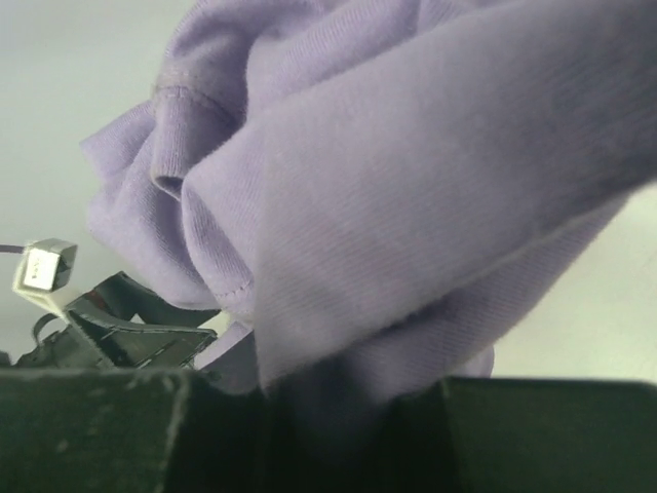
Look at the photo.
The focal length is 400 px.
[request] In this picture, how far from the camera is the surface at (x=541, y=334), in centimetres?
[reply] about 43.4 cm
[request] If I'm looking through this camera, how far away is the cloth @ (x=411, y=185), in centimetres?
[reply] about 6.1 cm
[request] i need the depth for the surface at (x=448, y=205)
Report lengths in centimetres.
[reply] about 6.0 cm
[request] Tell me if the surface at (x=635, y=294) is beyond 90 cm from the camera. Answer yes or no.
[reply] no
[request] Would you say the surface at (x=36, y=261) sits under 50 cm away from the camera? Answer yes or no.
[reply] yes
